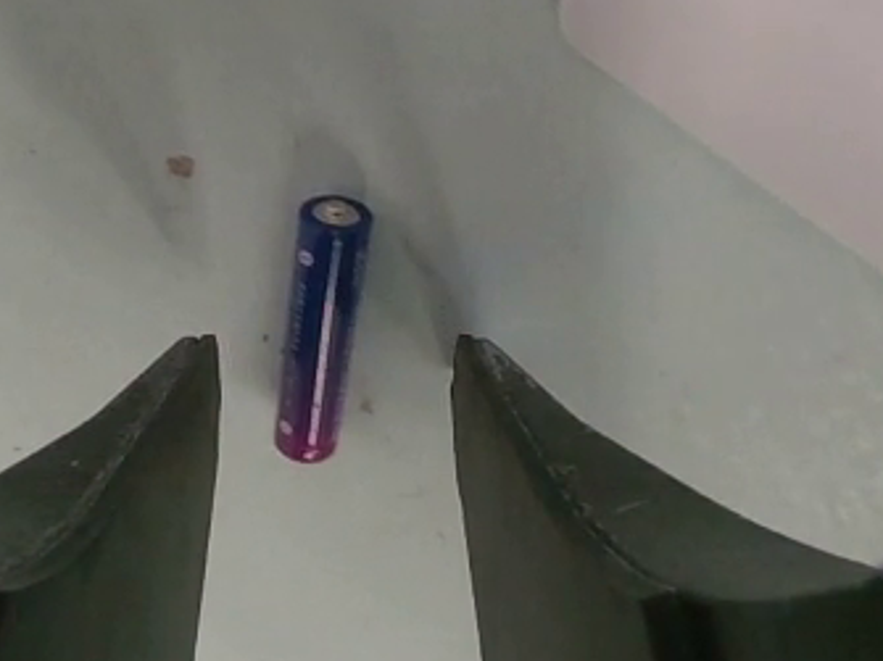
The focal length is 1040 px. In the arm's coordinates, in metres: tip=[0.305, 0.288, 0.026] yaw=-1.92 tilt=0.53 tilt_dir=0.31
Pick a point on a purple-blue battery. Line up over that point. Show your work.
Purple-blue battery: pixel (336, 227)
Going straight down, the gripper lands at: (340, 358)
Offset right in the picture ~ 0.000 m
Offset up in the picture ~ 0.021 m
Picture right, in the arm's axes = (cos(yaw), sin(yaw)) = (cos(-1.92), sin(-1.92)) = (-0.342, -0.940)
Picture up, in the arm's axes = (-sin(yaw), cos(yaw)) = (0.940, -0.342)
Move = offset right * picture right + offset up * picture up = 0.000 * (-0.342, -0.940) + 0.021 * (0.940, -0.342) = (0.020, -0.007) m
New position = tip + move = (0.305, 0.288) + (0.020, -0.007) = (0.325, 0.281) m
Length of the move = sqrt(0.020**2 + (-0.007)**2) = 0.021 m
Lined up already (within 0.02 m)? 0.021 >= 0.02, so no
